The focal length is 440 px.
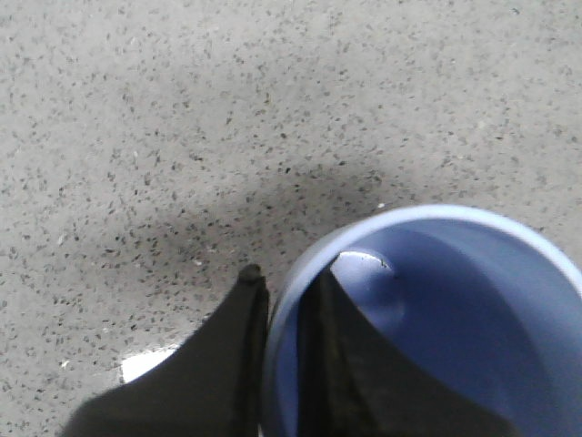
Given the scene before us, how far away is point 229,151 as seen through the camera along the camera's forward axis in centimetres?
20.6

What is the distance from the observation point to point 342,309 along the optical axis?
9.6 cm

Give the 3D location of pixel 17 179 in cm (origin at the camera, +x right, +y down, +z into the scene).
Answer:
(-12.2, -0.8, 20.0)

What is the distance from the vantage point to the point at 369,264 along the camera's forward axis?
19.3 centimetres

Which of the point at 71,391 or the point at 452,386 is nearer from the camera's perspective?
the point at 452,386

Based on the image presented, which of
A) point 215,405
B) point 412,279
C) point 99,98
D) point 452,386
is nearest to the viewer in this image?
point 215,405

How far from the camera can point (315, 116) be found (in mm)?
211

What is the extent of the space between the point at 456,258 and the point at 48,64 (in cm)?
19.3

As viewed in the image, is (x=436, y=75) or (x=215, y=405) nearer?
(x=215, y=405)

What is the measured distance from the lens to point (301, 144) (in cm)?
20.9

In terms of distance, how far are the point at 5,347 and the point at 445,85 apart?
0.230 metres

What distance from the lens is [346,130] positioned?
211 millimetres

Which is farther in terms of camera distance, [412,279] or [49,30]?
[49,30]

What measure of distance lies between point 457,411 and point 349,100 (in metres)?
0.167

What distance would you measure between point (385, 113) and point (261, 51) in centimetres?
6.6

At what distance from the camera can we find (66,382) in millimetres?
192

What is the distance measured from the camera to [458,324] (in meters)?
0.154

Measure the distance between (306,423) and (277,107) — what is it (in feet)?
0.484

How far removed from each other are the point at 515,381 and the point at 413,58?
5.82 inches

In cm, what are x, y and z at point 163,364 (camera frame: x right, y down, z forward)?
(-2.1, 2.7, 7.4)

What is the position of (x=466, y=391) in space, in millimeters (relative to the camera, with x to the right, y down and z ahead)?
(57, 63, 147)

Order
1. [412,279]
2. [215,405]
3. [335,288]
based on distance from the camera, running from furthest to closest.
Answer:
[412,279] > [335,288] > [215,405]

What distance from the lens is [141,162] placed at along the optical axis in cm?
20.4
